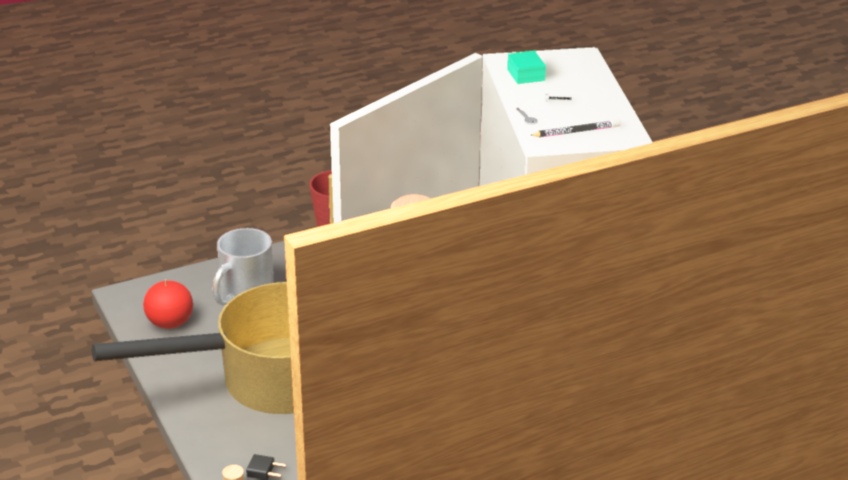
Checking: how far is the plug at (x=262, y=467) from my camera right now in meters? Digits only. Answer: 1.79
Find the distance between the spot at pixel (x=116, y=214) and the camera. (Unit: meters) Digits only. Answer: 3.67
How much distance separates the camera from the mug at (x=242, y=263) in meters? Digits only. Answer: 2.04
What is the depth value of the block at (x=526, y=67) in meters? Digits only. Answer: 2.00
